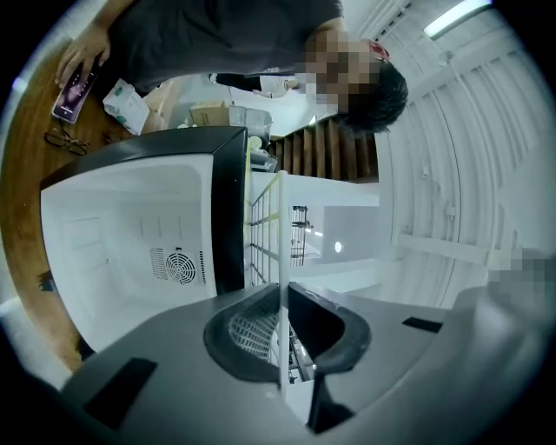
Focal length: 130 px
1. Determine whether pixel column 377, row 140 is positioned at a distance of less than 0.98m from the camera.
No.
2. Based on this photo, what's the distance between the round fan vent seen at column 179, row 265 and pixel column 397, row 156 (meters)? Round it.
2.0m.
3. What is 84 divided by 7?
84 divided by 7 is 12.
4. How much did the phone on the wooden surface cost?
I can't tell the phone's price from a photo.
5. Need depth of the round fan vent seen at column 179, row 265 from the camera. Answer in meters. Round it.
0.3m.
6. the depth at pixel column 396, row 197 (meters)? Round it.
1.2m.
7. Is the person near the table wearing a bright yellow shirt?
No, it's a dark shirt.
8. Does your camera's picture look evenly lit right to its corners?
No, the corners are dark.
